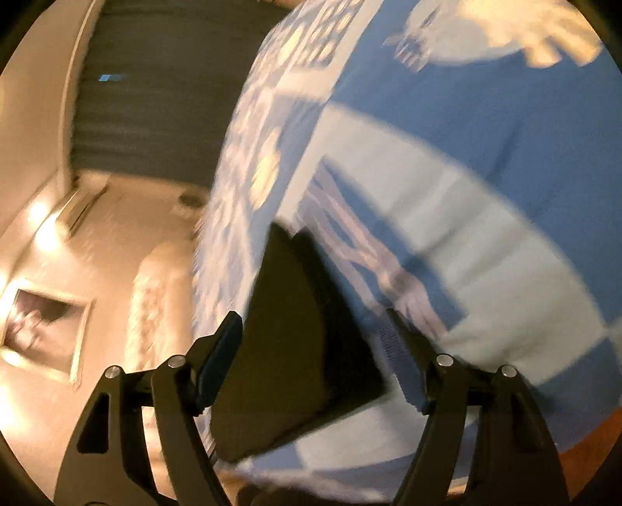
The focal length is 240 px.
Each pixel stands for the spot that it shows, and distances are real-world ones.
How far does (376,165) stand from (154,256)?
2207 mm

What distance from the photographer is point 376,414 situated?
0.11 meters

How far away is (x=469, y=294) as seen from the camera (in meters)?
0.08

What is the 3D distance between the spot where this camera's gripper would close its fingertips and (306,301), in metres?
0.05

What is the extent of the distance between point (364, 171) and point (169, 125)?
295.7cm

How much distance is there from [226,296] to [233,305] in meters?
0.09

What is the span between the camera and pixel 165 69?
5.532 ft

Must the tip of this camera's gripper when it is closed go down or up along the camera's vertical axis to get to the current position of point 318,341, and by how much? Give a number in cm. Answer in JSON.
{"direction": "down", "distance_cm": 2.6}

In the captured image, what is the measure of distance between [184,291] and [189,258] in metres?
0.34

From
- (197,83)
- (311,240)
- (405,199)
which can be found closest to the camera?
(405,199)

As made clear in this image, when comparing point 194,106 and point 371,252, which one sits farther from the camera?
point 194,106

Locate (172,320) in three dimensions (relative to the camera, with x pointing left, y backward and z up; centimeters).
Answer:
(98.6, -145.3, -48.5)

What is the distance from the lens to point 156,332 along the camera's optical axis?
1.36 meters

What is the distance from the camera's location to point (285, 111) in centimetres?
28.9

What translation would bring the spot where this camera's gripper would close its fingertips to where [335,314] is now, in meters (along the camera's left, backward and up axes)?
(-0.014, -0.024, -0.004)

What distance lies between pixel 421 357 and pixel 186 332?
5.544 feet

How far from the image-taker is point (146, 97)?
1.83m

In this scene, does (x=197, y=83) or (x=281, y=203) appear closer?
(x=281, y=203)

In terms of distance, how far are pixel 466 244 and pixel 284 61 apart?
0.47 metres

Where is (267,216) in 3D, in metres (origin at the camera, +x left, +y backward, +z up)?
(0.053, -0.283, 0.041)

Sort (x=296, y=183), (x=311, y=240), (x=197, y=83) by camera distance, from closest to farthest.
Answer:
(x=311, y=240) < (x=296, y=183) < (x=197, y=83)

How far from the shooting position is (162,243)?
2057 mm

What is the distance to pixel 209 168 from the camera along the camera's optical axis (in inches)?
103.71

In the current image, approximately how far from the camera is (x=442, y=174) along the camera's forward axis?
3.73 inches

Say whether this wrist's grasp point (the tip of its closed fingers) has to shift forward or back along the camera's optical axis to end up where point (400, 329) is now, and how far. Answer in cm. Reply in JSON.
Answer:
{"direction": "back", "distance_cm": 3.0}

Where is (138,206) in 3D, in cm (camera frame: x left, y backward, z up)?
(220.4, -244.5, 56.9)

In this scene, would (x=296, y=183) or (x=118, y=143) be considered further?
(x=118, y=143)
